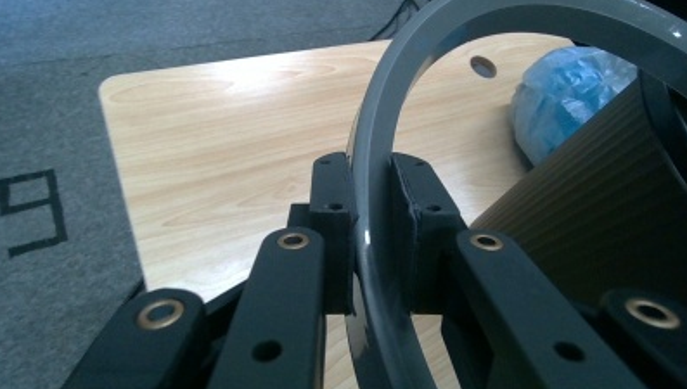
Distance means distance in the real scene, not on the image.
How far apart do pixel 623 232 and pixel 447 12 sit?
0.201 metres

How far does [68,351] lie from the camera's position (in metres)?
0.822

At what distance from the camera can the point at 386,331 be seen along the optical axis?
0.270ft

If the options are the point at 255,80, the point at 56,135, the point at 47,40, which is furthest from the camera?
the point at 47,40

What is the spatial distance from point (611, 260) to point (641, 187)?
56 mm

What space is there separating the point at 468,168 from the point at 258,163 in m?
0.274

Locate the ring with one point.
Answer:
(386, 163)

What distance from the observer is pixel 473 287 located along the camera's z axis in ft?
0.220

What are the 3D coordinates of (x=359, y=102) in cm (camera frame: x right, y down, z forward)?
(2.1, -12.4, 51.1)

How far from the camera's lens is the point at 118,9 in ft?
4.228

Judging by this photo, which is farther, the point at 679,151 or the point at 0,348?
the point at 0,348

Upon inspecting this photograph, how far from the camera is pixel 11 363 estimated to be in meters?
0.789

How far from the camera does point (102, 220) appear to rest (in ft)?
3.164

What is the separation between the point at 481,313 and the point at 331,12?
1.683m

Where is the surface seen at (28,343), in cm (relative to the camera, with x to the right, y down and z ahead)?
(-68.4, 32.4, 81.2)

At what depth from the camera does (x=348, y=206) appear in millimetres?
84

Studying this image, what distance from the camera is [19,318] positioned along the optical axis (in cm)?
82.7
